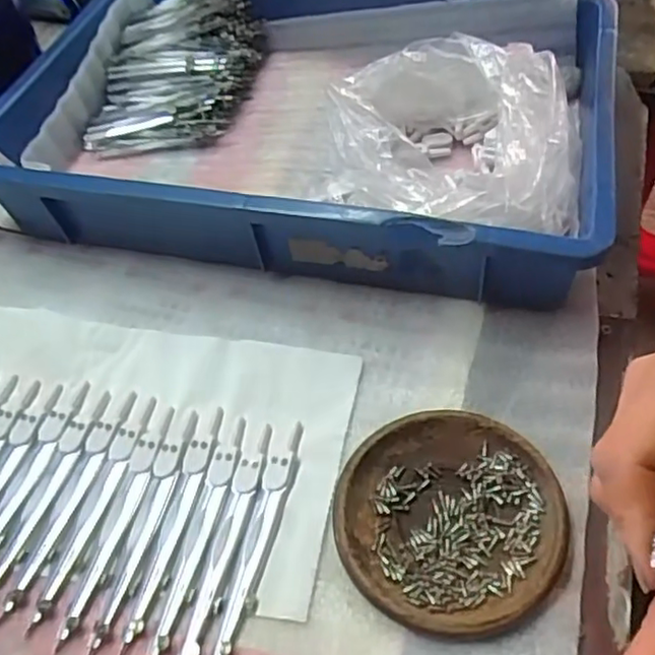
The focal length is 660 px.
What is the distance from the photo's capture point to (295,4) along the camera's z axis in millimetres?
575

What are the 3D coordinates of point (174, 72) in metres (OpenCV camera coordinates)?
(-0.131, -0.220, 0.570)

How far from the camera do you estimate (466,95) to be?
19.75 inches

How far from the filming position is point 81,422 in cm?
40.5

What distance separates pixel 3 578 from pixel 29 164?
0.295 meters

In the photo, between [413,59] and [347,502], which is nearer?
[347,502]

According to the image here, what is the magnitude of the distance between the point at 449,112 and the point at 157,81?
0.254 metres

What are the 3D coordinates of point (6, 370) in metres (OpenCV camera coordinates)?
(-0.202, 0.026, 0.440)

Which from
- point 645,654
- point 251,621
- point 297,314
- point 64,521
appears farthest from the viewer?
point 297,314

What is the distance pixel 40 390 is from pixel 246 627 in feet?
0.647

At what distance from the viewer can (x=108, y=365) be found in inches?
17.02

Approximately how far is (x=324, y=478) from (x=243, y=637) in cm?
8.5

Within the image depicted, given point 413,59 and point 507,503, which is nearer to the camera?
point 507,503

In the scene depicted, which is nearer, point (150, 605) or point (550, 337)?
point (150, 605)

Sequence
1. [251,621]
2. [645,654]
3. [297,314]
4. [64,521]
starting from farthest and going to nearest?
[297,314] → [64,521] → [251,621] → [645,654]

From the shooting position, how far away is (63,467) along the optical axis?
0.392 metres

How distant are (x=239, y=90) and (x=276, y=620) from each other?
0.429 meters

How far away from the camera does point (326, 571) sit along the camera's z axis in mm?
342

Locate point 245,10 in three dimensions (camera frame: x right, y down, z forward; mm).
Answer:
(-72, -281, 577)

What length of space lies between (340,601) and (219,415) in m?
0.127

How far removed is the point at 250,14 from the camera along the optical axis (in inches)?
22.86

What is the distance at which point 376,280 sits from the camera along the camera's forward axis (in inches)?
17.19

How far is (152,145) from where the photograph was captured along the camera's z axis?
0.553m
